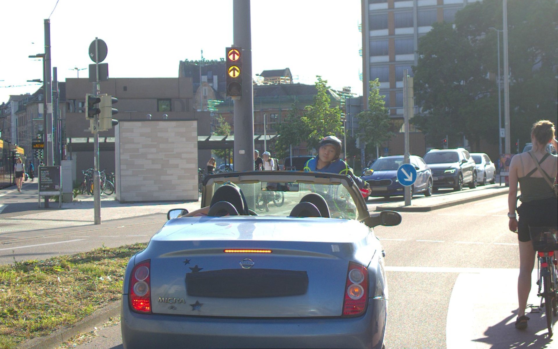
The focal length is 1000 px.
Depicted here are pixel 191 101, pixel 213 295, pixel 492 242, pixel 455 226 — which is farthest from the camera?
pixel 191 101

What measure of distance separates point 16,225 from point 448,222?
10.3m

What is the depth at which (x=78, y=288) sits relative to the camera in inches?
414

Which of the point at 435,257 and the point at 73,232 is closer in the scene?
the point at 435,257

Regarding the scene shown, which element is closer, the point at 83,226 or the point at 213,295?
the point at 213,295

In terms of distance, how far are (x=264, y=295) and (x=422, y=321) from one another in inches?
149

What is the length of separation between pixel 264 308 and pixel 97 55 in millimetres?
19742

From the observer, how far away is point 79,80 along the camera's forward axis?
233ft

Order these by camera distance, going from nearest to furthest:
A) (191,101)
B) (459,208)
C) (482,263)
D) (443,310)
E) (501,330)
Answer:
(501,330) → (443,310) → (482,263) → (459,208) → (191,101)

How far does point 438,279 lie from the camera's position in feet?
40.9

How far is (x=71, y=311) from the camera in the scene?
901 centimetres

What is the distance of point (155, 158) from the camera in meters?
34.6

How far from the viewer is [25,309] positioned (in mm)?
9118

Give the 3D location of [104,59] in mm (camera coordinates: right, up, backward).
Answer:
(-4269, 2749, -24633)

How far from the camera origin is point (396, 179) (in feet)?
105

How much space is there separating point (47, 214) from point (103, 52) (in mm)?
5429

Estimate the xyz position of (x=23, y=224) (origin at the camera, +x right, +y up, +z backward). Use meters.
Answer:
(-6.15, -1.30, -24.10)

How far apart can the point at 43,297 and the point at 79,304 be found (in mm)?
431

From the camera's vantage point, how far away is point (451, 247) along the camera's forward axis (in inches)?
651

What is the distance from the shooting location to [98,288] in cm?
1041

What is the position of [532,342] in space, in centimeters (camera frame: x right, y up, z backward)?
(215, -144, -838)

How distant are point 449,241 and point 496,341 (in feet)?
30.7

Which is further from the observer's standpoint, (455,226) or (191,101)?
(191,101)
